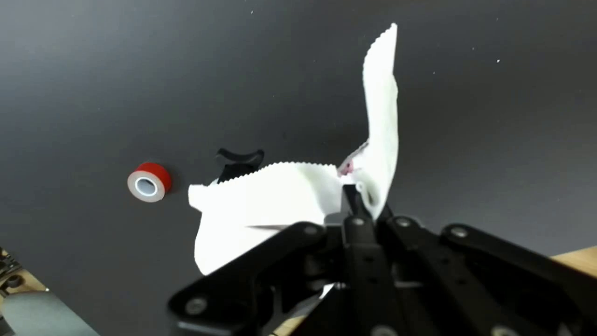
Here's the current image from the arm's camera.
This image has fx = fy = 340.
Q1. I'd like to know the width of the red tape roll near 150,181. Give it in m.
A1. approx. 0.058 meters

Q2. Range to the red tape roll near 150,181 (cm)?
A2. approx. 47.0 centimeters

